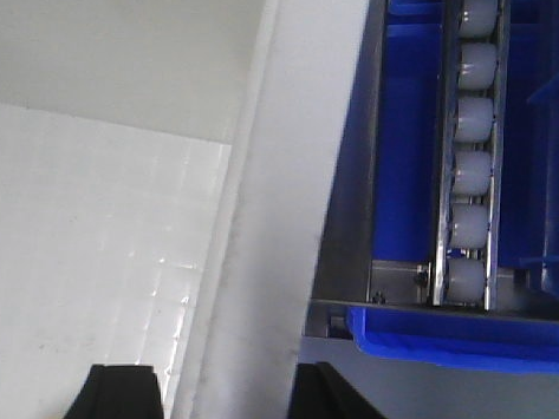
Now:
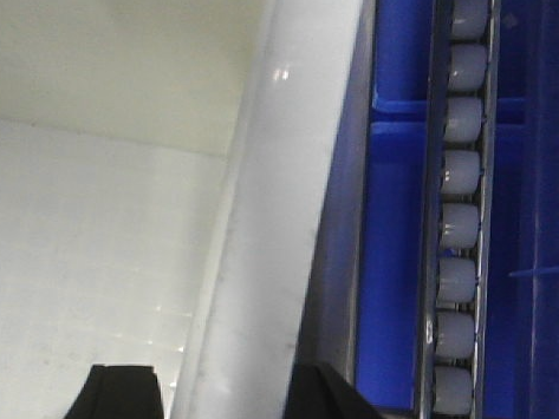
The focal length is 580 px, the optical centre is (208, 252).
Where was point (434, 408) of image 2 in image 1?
[452, 240]
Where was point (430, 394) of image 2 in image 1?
[449, 226]
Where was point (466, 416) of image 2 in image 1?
[482, 250]
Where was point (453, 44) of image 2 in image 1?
out of view
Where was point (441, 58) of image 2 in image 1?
out of view
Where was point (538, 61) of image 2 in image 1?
out of view
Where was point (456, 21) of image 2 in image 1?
out of view
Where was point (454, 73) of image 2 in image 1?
out of view
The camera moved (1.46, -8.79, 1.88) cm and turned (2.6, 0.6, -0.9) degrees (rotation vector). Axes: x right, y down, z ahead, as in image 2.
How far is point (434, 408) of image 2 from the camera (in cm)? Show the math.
Same point in image 1: (452, 240)
Lens distortion: small
Without the rotation = (452, 240) rotated by (-2.6, -0.6, 0.9) degrees = (445, 270)
Parallax in y = 270 - 408 = -138 px
Pixels from centre = 270 - 252 = 18 px
Depth = (focal length * move down - pixels from centre * move ahead) / parallax = (580 * (-8.79) - 18 * 1.88) / (-138) = (-5098.2 - 33.84) / (-138) = -5132.04 / (-138) = 37.2 cm
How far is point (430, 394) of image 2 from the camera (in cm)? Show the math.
Same point in image 1: (449, 226)
Lens distortion: small
Without the rotation = (449, 226) rotated by (-2.6, -0.6, 0.9) degrees = (442, 256)
Parallax in y = 256 - 394 = -138 px
Pixels from centre = 256 - 252 = 4 px
Depth = (focal length * move down - pixels from centre * move ahead) / parallax = (580 * (-8.79) - 4 * 1.88) / (-138) = (-5098.2 - 7.52) / (-138) = -5105.72 / (-138) = 37.0 cm
